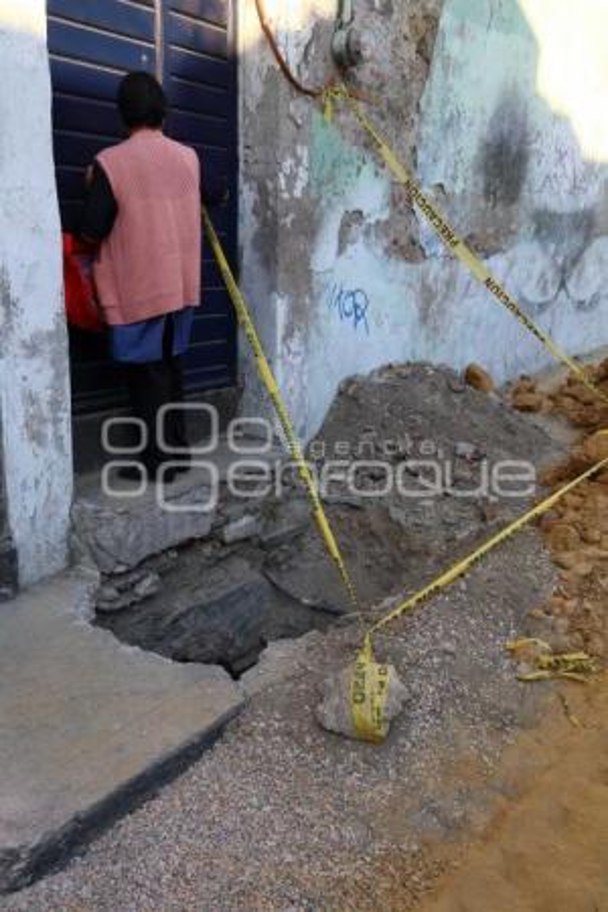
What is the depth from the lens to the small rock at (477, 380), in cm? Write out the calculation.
Edge pixels: (464, 370), (494, 388)
Actual size across the view ≈ 24.3 cm
Apparent size = √((494 - 464)² + (388 - 370)²) = 35 px
Focal length ≈ 840 px
Distance = focal length · actual size / apparent size = 840 · 24.3 / 35 = 583.2 cm
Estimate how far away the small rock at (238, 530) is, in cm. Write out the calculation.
Edge pixels: (222, 539), (258, 521)
Actual size across the view ≈ 18.5 cm
Apparent size = √((258 - 222)² + (539 - 521)²) = 40 px
Distance = focal length · actual size / apparent size = 840 · 18.5 / 40 = 388.5 cm
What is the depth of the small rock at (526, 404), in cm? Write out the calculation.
Edge pixels: (511, 401), (544, 403)
Actual size across the view ≈ 23.1 cm
Apparent size = √((544 - 511)² + (403 - 401)²) = 33 px
Distance = focal length · actual size / apparent size = 840 · 23.1 / 33 = 588.0 cm
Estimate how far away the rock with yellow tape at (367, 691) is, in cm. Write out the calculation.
Edge pixels: (374, 656), (335, 733)
Actual size across the view ≈ 26.1 cm
Apparent size = √((374 - 335)² + (733 - 656)²) = 86 px
Distance = focal length · actual size / apparent size = 840 · 26.1 / 86 = 254.9 cm
